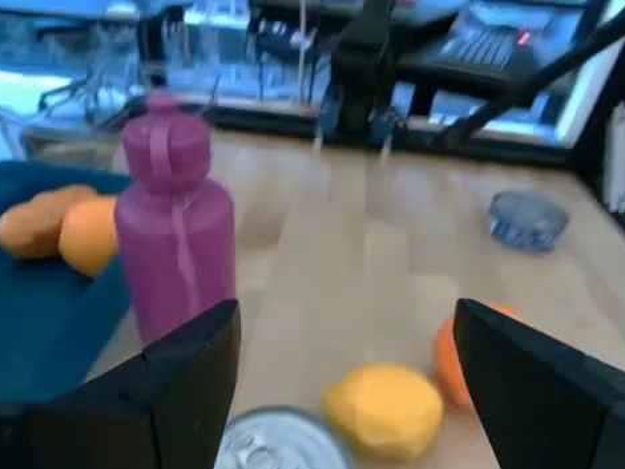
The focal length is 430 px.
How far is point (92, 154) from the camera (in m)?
0.454
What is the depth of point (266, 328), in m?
0.362
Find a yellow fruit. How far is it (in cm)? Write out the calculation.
Position in the image: (383, 405)
Opposite edges: (350, 372), (426, 448)
Size in the image = sqrt((426 - 350)^2 + (448 - 372)^2) = 107 px
Actual size: about 6.3 cm
Distance from the camera = focal length * actual size / size in the image = 430 * 6.3 / 107 = 25.3 cm
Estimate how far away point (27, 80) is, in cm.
336.9
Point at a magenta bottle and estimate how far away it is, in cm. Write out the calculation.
Position in the image: (173, 206)
Opposite edges: (116, 225), (232, 204)
Size in the image = sqrt((232 - 116)^2 + (225 - 204)^2) = 118 px
Actual size: about 6.9 cm
Distance from the camera = focal length * actual size / size in the image = 430 * 6.9 / 118 = 25.1 cm
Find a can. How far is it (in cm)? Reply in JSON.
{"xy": [528, 219], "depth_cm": 48.3}
